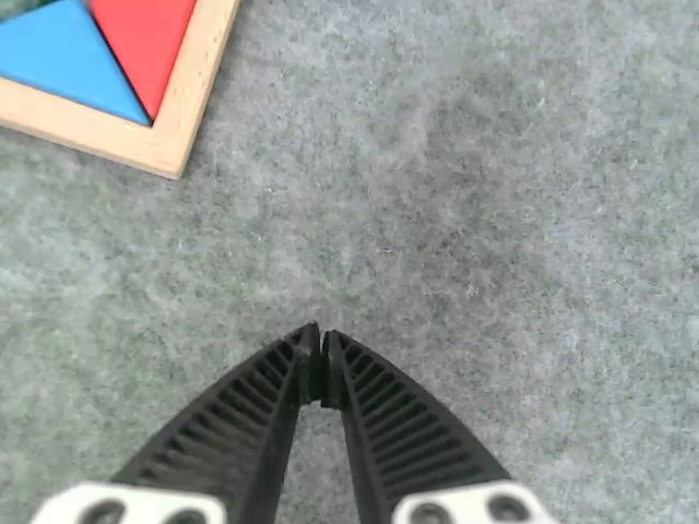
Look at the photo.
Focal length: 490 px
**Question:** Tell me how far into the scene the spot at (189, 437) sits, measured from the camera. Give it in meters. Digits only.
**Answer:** 0.090

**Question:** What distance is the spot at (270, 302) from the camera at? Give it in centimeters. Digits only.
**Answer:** 13.7

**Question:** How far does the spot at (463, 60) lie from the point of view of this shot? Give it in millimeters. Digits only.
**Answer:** 160

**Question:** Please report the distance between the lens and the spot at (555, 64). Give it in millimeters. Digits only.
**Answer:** 169

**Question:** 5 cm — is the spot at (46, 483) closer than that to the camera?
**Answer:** No

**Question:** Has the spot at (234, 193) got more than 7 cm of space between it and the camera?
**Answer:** Yes

